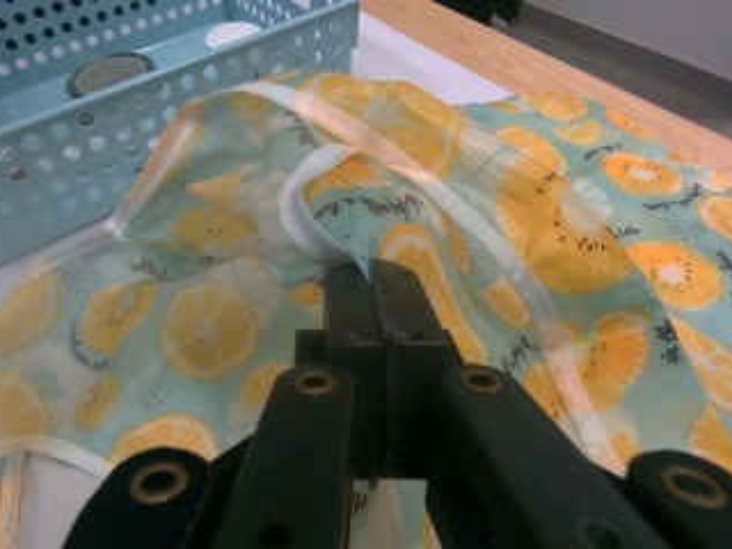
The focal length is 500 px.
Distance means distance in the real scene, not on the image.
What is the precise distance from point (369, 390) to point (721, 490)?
47 mm

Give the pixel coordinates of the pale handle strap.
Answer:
(312, 236)

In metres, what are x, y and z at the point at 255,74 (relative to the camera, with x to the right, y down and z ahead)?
(-0.070, -0.126, 0.306)

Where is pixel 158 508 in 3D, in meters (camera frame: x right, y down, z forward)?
(-0.023, 0.026, 0.053)

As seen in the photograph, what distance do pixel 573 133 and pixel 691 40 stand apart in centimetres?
144.7

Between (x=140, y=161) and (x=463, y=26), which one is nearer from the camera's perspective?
(x=140, y=161)

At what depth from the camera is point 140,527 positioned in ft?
0.17

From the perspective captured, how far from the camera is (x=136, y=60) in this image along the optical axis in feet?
1.22

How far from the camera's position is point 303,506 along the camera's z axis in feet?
0.17

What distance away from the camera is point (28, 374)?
0.20m

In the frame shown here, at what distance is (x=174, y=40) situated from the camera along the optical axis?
1.463 ft

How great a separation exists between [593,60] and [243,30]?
154.1 centimetres

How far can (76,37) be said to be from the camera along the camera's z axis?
15.73 inches

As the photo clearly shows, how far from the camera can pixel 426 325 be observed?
0.296 feet

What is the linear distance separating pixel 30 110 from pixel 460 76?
0.35m

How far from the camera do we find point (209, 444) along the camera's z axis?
210mm

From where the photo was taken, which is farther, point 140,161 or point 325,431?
point 140,161

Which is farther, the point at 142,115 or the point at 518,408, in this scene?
the point at 142,115
